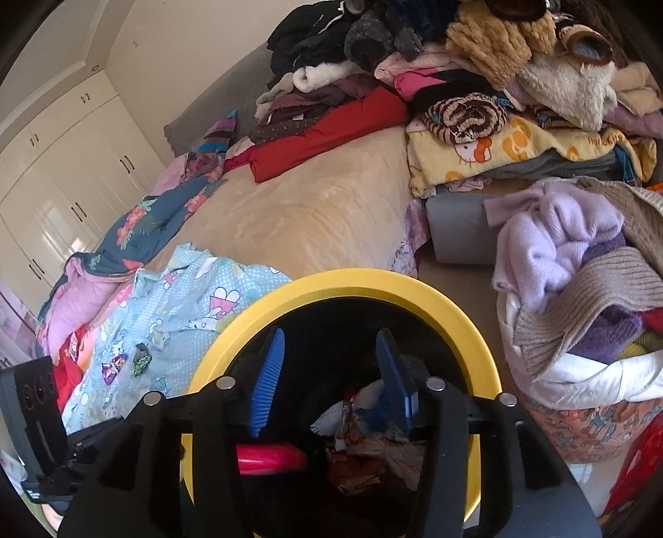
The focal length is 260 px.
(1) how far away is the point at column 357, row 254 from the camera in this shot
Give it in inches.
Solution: 18.2 in
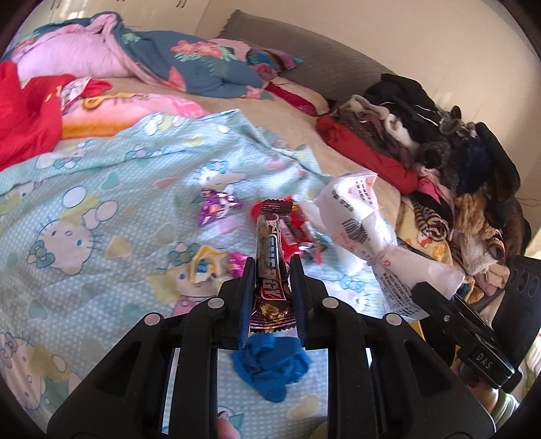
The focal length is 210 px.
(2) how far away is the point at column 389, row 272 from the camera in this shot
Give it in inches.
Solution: 5.8 in
